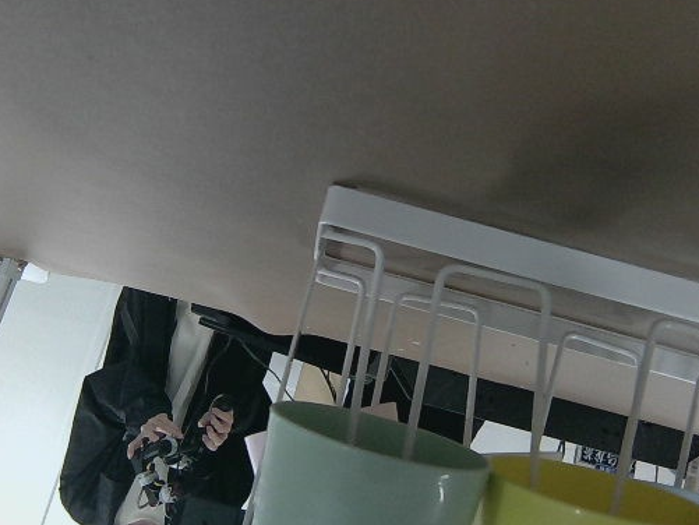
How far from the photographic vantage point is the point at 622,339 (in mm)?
345

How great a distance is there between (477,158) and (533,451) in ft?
0.388

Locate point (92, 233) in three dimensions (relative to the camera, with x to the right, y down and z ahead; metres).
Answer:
(-0.191, -0.021, 0.483)

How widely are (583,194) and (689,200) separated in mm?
27

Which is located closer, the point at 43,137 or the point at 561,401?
the point at 43,137

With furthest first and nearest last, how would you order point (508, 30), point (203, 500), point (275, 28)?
point (203, 500), point (275, 28), point (508, 30)

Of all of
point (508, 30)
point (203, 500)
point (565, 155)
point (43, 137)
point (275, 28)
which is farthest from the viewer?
point (203, 500)

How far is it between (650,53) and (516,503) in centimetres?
14.1

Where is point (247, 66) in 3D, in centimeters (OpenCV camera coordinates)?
(-2.5, -4.9, 16.1)

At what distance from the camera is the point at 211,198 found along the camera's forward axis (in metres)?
0.296

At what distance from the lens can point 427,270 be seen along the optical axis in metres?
0.320

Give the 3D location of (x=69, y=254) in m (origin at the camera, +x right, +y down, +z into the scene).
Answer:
(-0.277, -0.008, 0.641)

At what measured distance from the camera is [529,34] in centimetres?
11.9

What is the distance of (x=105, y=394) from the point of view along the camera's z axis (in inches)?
60.53

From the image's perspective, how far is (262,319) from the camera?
0.730 metres

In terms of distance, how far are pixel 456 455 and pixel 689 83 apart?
15.4 centimetres

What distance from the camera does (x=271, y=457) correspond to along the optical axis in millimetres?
204

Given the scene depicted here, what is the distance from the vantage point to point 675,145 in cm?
14.5

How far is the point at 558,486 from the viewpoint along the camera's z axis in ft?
0.814

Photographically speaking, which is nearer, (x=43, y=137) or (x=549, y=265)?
(x=549, y=265)

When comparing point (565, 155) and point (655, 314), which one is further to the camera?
point (655, 314)

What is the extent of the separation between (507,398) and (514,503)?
61.3 cm
